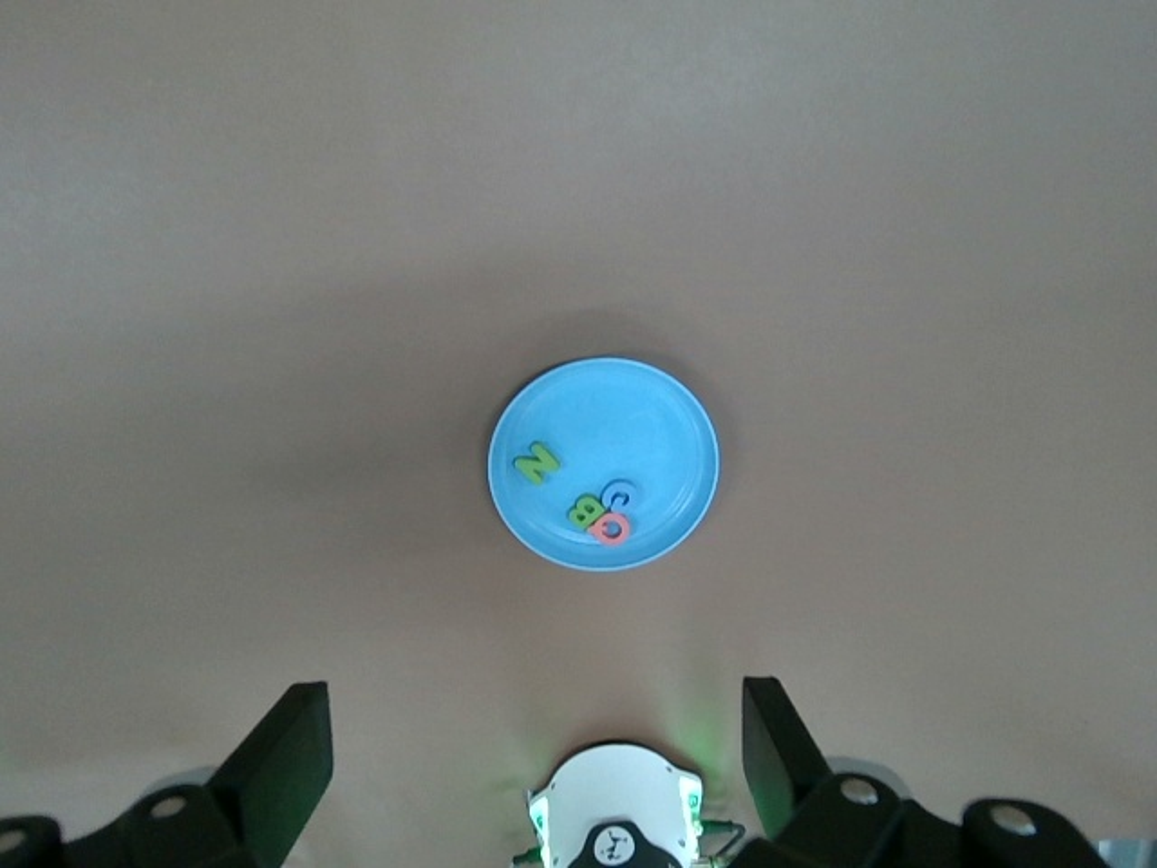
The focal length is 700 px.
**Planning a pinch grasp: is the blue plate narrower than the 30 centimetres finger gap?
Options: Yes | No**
Yes

